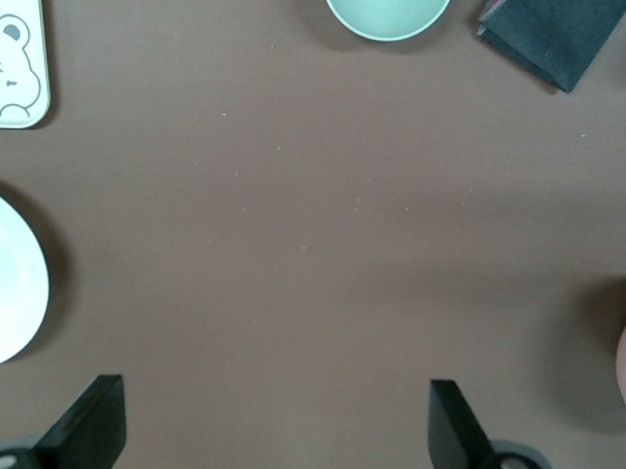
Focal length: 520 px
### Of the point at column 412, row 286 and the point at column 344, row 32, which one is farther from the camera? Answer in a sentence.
Depth comparison of the point at column 344, row 32 and the point at column 412, row 286: the farther is the point at column 412, row 286.

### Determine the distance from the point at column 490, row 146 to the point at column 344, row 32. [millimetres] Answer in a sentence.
A string stretched from the point at column 490, row 146 to the point at column 344, row 32 would measure 190mm.

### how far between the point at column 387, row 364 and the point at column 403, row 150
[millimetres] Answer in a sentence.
The real-world distance between the point at column 387, row 364 and the point at column 403, row 150 is approximately 247mm.

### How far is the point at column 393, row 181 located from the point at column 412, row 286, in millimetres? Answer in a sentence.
The direct distance between the point at column 393, row 181 and the point at column 412, row 286 works out to 121mm.

